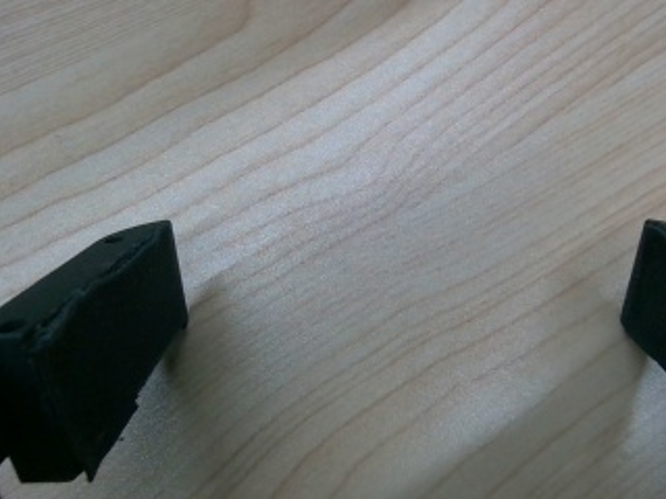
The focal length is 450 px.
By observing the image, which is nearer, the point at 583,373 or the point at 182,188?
the point at 583,373

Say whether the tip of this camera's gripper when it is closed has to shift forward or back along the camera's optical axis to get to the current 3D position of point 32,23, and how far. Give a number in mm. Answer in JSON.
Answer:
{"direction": "forward", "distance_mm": 23}

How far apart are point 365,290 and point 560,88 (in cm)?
7.6

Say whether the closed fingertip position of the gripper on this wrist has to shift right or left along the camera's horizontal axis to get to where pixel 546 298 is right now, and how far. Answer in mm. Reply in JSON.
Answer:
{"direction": "right", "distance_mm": 26}

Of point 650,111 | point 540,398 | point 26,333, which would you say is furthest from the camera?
point 650,111

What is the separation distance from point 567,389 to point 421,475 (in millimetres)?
33

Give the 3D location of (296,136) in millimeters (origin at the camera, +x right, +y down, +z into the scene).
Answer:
(-9, -28, 113)

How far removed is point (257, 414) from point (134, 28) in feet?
0.363

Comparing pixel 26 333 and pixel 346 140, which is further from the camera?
pixel 346 140

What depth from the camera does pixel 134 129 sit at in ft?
0.384

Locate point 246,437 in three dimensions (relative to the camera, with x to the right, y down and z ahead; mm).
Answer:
(-16, 36, 87)

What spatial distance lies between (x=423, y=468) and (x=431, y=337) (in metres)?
0.025

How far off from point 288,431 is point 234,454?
0.011 m

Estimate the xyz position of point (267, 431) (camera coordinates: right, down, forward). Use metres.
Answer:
(-0.012, 0.035, 0.087)

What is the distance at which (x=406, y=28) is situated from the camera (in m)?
0.125

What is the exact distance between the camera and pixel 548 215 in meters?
0.100

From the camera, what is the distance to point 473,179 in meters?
0.105

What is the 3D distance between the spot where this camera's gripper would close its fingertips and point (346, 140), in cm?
3.3

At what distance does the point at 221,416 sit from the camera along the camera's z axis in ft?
0.292

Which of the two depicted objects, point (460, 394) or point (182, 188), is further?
point (182, 188)

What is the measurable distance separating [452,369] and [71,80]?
0.121 meters

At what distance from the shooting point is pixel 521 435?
83 millimetres

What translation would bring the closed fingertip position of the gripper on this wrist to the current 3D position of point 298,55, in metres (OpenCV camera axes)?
(-0.029, -0.055, 0.013)

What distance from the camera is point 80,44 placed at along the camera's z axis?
130 mm

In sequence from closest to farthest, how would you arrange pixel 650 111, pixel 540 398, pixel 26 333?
pixel 26 333 → pixel 540 398 → pixel 650 111

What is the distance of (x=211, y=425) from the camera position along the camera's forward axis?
3.49 inches

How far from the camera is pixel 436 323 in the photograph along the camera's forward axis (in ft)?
0.304
